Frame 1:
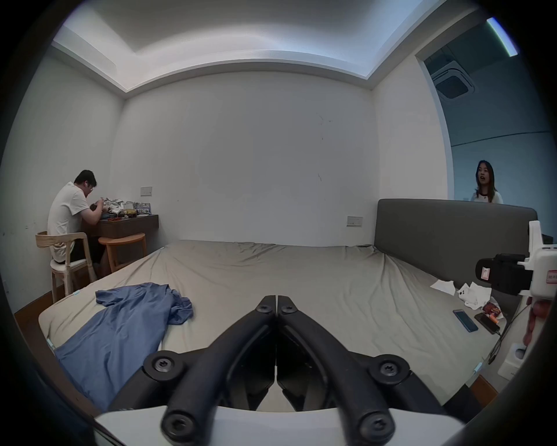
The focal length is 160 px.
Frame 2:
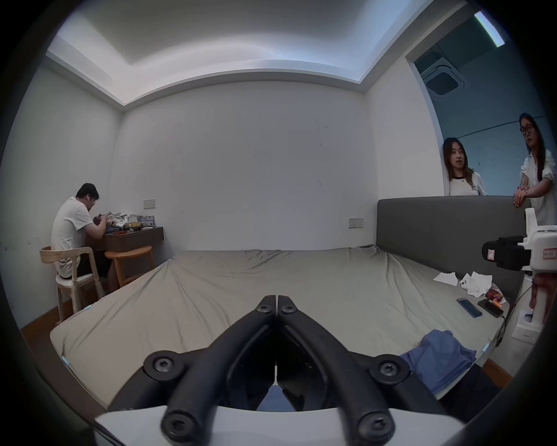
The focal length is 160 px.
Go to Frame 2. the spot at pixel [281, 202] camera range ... 1508 millimeters
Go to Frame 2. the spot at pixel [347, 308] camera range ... 586 millimeters
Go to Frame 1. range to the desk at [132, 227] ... 1037 millimeters
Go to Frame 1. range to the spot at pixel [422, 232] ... 885 millimeters
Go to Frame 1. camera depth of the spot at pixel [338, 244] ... 1547 millimeters
